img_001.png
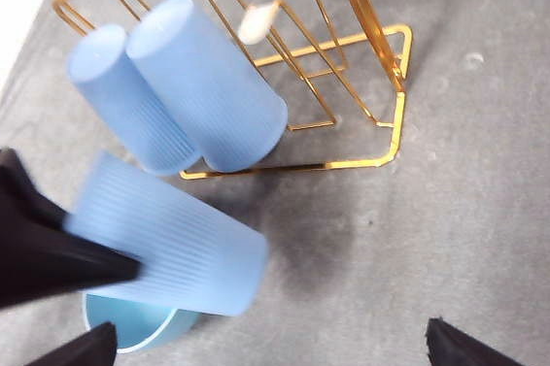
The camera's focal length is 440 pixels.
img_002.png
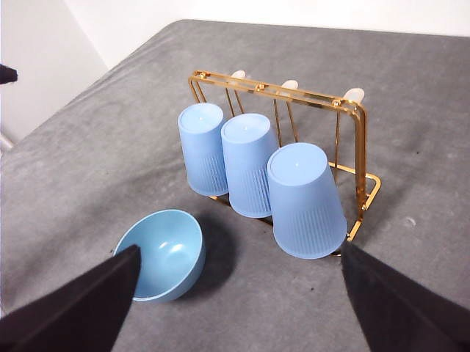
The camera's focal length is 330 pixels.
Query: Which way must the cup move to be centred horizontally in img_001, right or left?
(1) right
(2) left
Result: (1) right
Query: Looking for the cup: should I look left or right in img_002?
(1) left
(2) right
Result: (2) right
